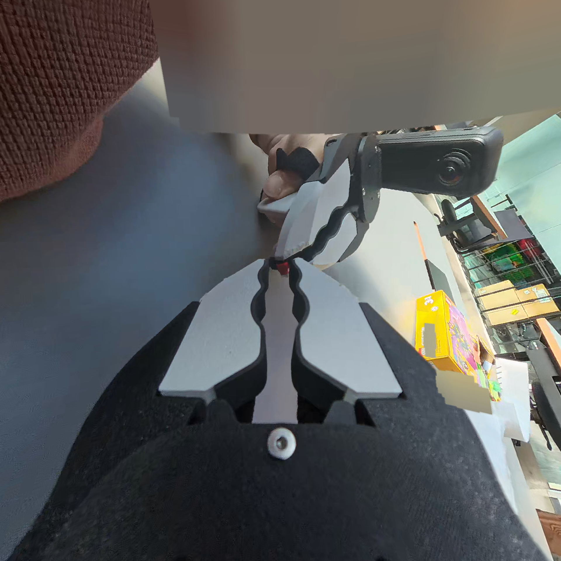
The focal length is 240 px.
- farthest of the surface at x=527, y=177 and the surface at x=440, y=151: the surface at x=527, y=177
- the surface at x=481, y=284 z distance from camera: 372.3cm
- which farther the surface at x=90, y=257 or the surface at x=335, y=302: the surface at x=90, y=257
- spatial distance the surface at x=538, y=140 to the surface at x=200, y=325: 586.6cm
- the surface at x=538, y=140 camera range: 368.8cm
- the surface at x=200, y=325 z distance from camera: 8.3cm
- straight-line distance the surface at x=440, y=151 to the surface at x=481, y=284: 468.8cm
